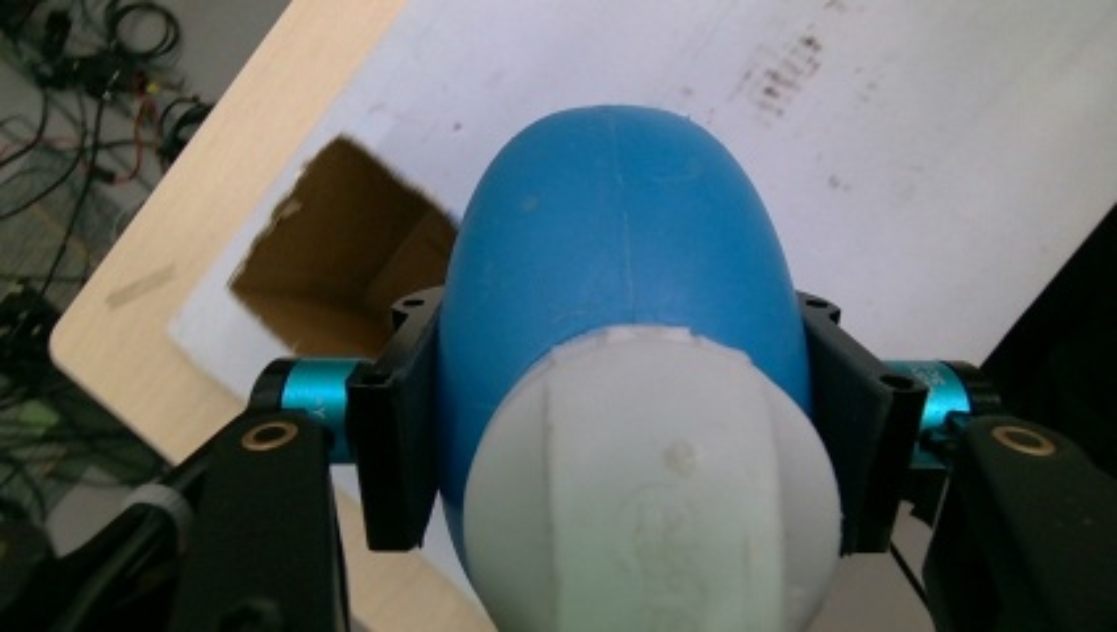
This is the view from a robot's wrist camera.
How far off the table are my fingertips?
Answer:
31.8 cm.
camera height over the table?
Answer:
43.2 cm.
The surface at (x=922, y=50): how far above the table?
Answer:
0.0 cm.
